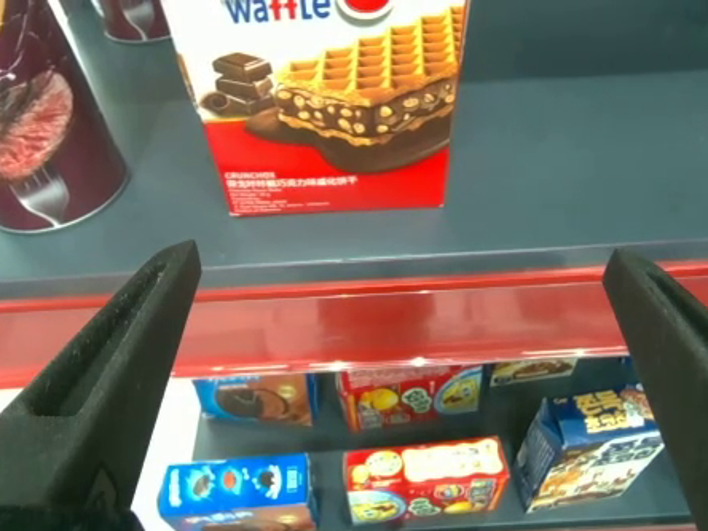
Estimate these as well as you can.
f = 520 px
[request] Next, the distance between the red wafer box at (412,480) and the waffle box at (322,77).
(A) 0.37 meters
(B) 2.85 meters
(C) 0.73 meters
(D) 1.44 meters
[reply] A
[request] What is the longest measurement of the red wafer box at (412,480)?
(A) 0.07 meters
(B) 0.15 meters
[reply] B
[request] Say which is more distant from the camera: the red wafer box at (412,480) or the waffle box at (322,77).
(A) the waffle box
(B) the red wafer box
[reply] B
